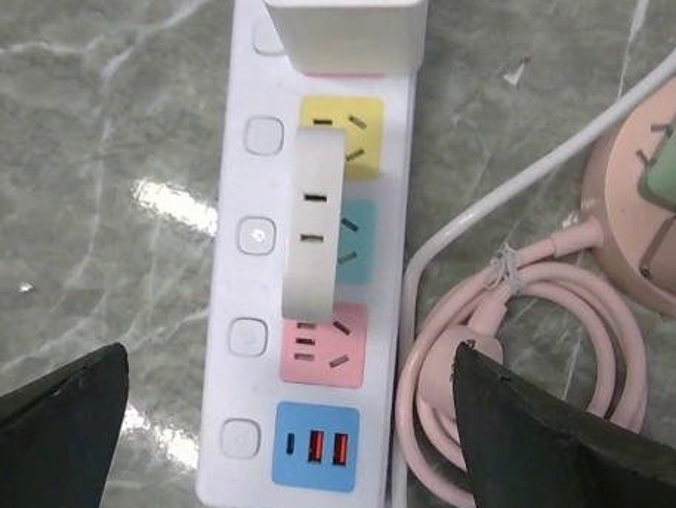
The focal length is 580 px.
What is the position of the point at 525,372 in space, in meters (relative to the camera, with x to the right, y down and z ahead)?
(0.082, 0.052, 0.255)

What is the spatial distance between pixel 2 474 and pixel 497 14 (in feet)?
0.863

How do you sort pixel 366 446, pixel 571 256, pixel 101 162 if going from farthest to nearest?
pixel 101 162, pixel 571 256, pixel 366 446

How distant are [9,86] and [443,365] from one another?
0.252 meters

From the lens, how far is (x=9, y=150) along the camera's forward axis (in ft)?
0.941

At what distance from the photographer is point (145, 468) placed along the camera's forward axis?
0.876 feet

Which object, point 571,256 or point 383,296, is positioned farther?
point 571,256

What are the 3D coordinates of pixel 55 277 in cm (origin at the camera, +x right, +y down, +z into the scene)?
(-14.0, 1.2, 27.9)

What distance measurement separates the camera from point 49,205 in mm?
282

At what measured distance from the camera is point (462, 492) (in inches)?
9.53

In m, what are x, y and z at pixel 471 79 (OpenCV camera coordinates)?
(0.059, -0.078, 0.268)

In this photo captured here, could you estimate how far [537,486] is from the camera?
3.60 inches

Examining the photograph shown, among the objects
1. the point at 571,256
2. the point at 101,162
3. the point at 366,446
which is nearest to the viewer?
the point at 366,446

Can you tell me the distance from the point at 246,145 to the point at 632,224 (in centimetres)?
15.5

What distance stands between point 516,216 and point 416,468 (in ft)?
0.384

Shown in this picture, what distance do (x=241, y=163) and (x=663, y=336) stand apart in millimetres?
193

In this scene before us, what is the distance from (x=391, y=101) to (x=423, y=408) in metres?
0.127

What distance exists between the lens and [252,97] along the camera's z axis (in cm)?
24.5

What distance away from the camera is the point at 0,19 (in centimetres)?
29.3

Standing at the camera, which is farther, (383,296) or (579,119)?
(579,119)

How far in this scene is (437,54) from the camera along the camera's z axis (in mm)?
271

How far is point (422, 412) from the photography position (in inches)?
9.58

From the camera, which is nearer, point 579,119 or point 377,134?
point 377,134
